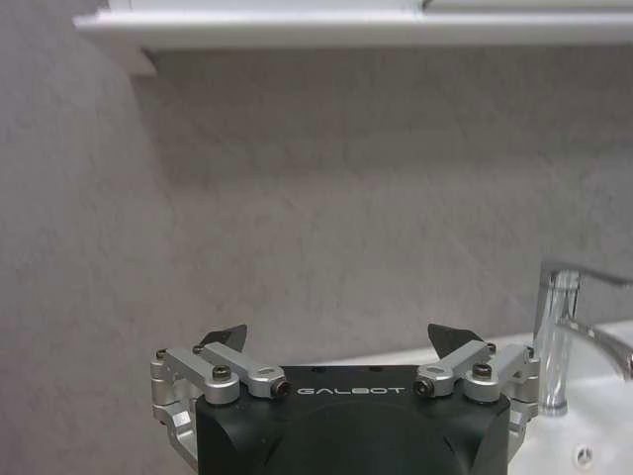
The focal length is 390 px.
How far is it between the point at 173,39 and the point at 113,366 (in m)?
0.37

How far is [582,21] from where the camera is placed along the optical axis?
0.37m

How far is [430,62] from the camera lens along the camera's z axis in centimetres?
46.3

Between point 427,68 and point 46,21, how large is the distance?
1.362 feet

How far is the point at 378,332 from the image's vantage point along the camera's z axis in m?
0.51

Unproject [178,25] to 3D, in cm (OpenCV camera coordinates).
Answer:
(-11.2, -17.4, 30.8)

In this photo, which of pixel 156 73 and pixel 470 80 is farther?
pixel 470 80

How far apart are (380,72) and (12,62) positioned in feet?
1.28

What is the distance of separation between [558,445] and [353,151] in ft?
1.34

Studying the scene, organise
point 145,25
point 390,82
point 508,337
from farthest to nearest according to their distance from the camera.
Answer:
point 508,337 → point 390,82 → point 145,25

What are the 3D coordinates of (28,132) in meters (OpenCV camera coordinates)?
(-0.307, -0.117, 0.408)

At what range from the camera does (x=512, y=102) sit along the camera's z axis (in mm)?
488

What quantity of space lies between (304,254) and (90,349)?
0.904ft

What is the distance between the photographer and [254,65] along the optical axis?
1.416 feet

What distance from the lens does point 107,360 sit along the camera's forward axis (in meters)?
0.46

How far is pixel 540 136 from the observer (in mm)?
502

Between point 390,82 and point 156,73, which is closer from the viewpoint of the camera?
point 156,73

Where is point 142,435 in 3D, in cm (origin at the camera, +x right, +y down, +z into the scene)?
(-22.0, 24.3, 48.3)

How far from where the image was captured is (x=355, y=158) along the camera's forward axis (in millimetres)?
467

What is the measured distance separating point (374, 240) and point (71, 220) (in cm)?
35.0

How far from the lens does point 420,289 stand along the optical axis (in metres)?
0.51

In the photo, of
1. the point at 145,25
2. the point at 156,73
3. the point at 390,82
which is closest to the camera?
the point at 145,25

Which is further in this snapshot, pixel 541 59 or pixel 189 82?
pixel 541 59
